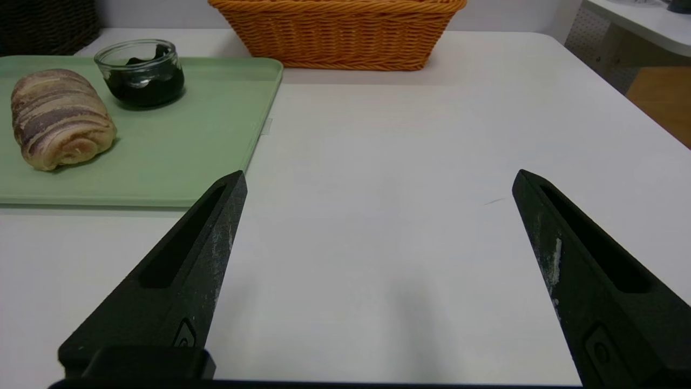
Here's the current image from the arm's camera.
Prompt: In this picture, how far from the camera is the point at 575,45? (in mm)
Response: It's about 823 millimetres away.

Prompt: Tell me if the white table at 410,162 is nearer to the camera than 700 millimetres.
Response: yes

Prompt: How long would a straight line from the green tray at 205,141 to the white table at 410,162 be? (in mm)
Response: 188 millimetres or so.

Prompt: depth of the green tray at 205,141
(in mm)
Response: Maybe 323 millimetres.

